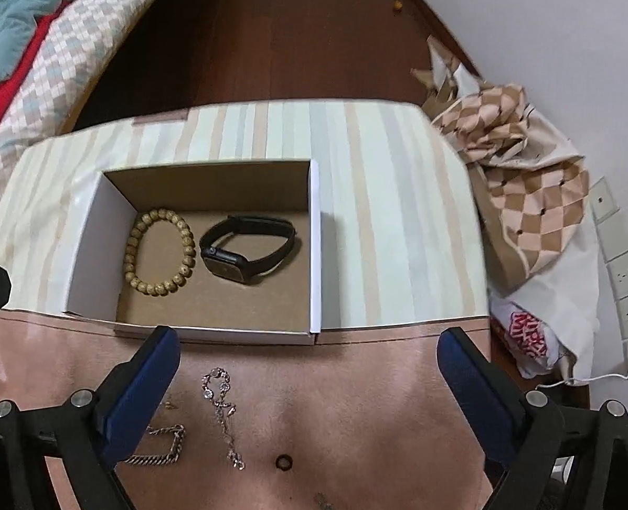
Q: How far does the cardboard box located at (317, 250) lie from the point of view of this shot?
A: About 188 mm.
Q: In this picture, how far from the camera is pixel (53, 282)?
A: That's 245 mm.
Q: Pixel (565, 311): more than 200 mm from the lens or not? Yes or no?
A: yes
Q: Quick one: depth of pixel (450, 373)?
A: 96 mm or so.
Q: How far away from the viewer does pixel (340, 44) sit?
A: About 1044 mm.
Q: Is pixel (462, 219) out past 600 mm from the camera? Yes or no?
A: no
